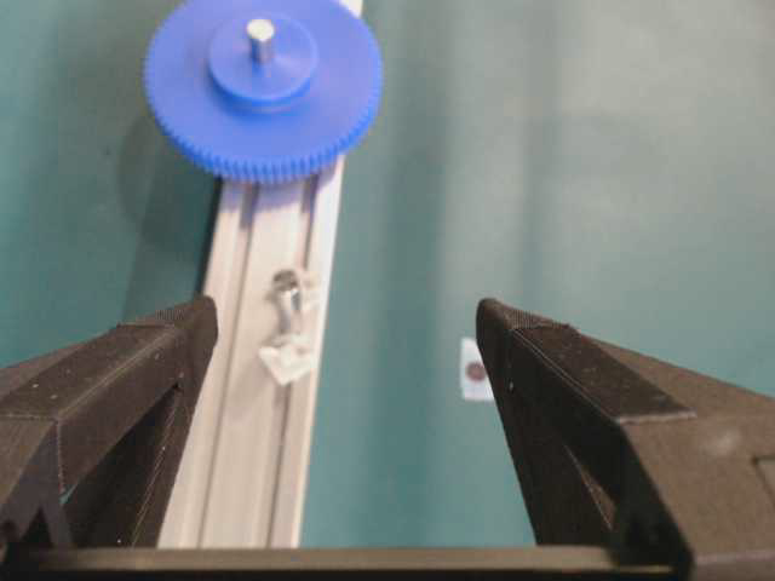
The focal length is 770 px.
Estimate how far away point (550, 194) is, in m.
0.448
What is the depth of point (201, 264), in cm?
41.3
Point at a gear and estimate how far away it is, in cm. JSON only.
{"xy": [264, 87], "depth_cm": 38.0}
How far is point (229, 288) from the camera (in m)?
0.380
